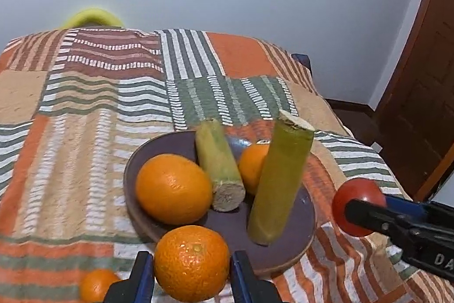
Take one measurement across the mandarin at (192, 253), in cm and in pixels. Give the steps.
Actual span ≈ 3.5 cm
Edges: (192, 225), (192, 302)
Span in pixels = 302 - 225 = 77 px
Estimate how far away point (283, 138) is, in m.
0.190
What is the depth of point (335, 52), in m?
1.445
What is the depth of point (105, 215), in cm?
22.4
